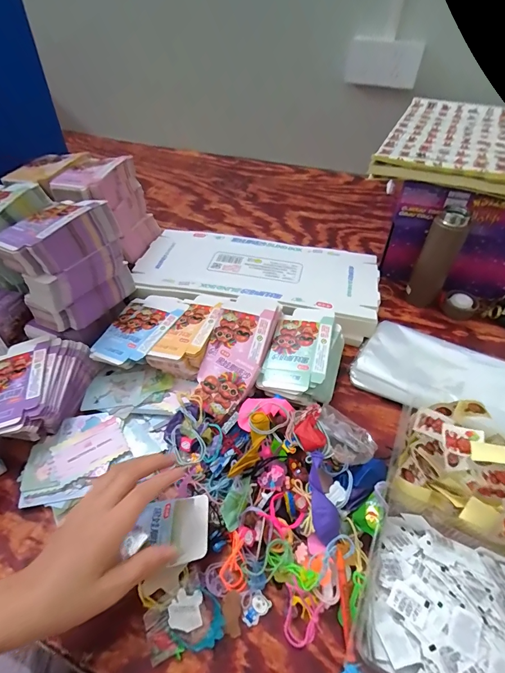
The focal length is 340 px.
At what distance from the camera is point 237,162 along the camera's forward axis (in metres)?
1.120

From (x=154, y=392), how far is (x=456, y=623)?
16.57 inches

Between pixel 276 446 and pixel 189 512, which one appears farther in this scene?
pixel 276 446

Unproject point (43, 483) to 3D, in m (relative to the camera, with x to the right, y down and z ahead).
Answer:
(-0.257, 0.181, 0.420)

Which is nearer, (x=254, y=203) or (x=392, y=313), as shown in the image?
(x=392, y=313)

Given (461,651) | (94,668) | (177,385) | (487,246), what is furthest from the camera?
(487,246)

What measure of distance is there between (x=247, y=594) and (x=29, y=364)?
402mm

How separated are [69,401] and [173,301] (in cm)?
22.2

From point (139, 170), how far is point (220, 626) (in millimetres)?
1064

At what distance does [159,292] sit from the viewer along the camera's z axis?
0.609 meters

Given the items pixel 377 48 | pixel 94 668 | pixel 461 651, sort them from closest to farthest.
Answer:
pixel 461 651 → pixel 94 668 → pixel 377 48

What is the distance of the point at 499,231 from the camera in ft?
1.907

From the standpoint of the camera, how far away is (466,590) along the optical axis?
1.036 feet

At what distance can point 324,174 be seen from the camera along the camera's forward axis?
3.702 feet

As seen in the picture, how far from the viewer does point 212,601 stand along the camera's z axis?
0.354 meters

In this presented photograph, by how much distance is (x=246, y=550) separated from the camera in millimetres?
383

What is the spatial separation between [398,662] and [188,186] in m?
1.095

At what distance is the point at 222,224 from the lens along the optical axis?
875 mm

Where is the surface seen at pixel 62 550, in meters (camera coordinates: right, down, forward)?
(-0.154, 0.174, 0.278)

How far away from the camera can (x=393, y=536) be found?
0.373 m

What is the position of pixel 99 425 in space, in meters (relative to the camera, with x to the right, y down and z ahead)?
(-0.213, 0.124, 0.477)

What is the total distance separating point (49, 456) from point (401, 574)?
0.430 metres

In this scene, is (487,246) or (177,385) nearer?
(177,385)
